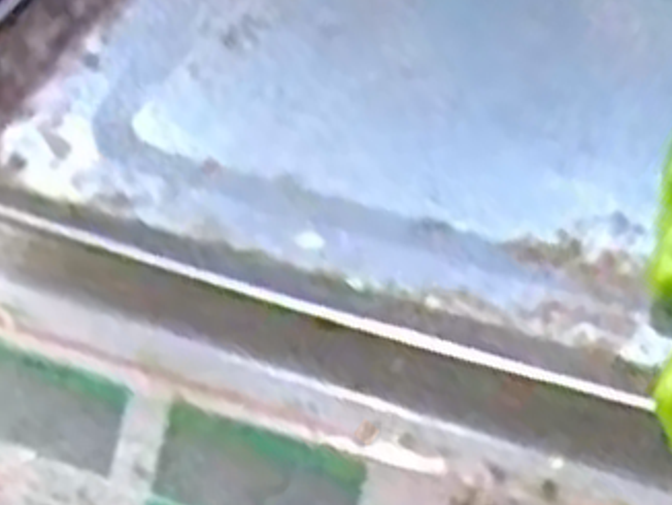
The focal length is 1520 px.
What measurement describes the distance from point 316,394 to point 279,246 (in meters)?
0.047

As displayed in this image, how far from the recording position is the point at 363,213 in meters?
0.472

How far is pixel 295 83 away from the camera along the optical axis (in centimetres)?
51.6

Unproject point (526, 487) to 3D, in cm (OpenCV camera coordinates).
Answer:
(5.4, 6.7, 42.8)

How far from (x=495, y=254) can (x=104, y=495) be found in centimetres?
14.7

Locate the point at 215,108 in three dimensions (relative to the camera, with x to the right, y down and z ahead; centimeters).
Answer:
(-4.0, -4.8, 51.4)

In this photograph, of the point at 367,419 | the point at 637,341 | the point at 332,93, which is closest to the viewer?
the point at 637,341

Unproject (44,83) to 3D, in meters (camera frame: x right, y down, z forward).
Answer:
(-0.099, -0.057, 0.525)

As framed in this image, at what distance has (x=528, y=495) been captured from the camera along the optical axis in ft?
1.402

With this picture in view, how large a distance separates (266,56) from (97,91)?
59mm

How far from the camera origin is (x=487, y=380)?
443 millimetres

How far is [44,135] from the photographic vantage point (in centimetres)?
50.8

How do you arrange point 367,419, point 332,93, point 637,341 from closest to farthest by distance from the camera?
point 637,341, point 367,419, point 332,93

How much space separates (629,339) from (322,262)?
0.097 m

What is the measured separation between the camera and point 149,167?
19.43 inches

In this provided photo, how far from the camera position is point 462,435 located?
44.5cm

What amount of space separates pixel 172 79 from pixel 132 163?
0.043 meters

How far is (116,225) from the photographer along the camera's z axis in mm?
478

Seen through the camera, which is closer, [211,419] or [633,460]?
[633,460]

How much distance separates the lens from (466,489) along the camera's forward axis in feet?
1.429

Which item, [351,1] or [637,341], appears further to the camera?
[351,1]

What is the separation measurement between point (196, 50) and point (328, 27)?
4.6cm

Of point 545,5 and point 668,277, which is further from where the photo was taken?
point 545,5
